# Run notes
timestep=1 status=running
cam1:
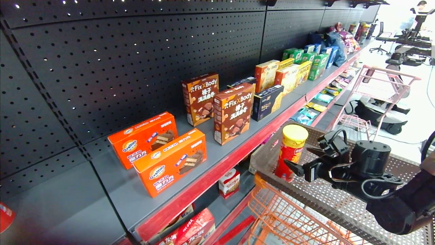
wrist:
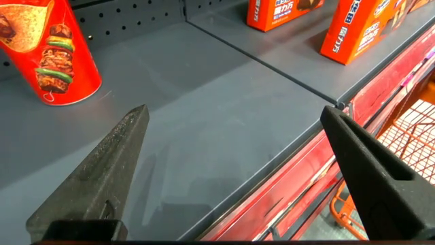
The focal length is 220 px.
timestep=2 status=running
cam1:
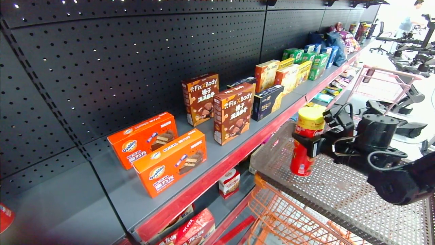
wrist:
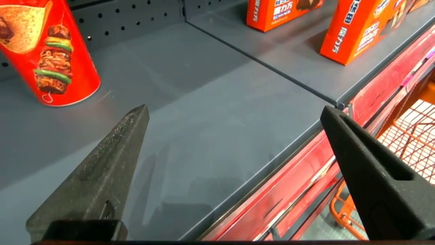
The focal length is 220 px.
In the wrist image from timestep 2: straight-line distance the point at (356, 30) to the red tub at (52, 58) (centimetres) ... 32.0
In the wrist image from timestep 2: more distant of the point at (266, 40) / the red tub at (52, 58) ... point at (266, 40)
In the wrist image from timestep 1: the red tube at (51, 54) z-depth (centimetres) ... 20.3
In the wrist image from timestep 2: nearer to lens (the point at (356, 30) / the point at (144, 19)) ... point at (356, 30)
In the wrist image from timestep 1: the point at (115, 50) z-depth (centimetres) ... 30.7
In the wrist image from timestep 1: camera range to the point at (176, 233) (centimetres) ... 15.3
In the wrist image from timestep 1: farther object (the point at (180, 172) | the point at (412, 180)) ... point at (180, 172)
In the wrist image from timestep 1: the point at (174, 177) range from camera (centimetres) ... 18.1
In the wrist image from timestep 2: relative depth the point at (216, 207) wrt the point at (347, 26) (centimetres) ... -9.8
